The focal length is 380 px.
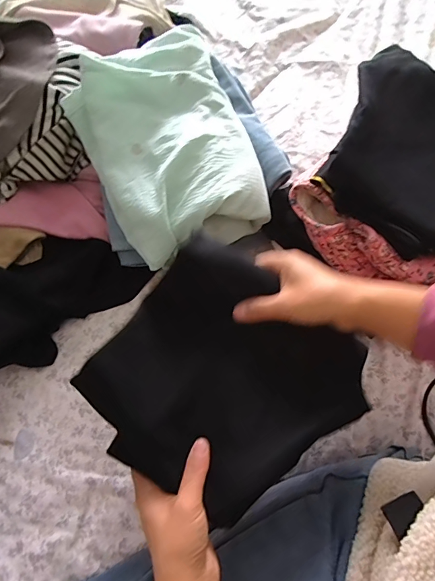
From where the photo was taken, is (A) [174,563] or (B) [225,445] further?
(B) [225,445]

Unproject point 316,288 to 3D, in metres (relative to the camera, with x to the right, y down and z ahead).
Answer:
(0.092, -0.002, 0.354)

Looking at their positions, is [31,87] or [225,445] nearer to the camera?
[225,445]

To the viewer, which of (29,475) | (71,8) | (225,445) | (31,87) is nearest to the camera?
(225,445)

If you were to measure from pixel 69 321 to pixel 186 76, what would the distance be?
1.218 feet

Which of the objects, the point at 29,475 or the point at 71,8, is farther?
the point at 71,8

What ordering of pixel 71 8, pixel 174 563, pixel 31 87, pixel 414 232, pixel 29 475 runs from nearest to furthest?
1. pixel 174 563
2. pixel 414 232
3. pixel 29 475
4. pixel 31 87
5. pixel 71 8

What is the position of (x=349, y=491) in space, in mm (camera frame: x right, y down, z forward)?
(129, 197, 373)

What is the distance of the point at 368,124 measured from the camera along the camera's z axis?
41.3 centimetres

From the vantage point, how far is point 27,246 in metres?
0.547

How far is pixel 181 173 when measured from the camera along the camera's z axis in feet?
1.513

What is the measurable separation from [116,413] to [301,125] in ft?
1.774

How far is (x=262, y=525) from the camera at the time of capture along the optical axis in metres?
0.372

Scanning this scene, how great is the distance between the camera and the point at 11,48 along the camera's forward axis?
20.83 inches

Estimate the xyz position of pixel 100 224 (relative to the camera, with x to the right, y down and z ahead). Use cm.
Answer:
(-17.4, -9.9, 56.6)

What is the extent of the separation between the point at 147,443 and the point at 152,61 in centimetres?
45.8

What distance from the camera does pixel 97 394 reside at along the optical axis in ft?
1.104

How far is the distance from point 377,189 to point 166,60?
12.57 inches

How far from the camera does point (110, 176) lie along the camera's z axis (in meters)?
0.471

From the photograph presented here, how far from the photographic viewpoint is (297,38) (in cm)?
70.3

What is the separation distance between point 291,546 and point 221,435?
0.121 metres

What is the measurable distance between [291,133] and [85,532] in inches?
25.08

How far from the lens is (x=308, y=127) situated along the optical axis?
0.638 meters
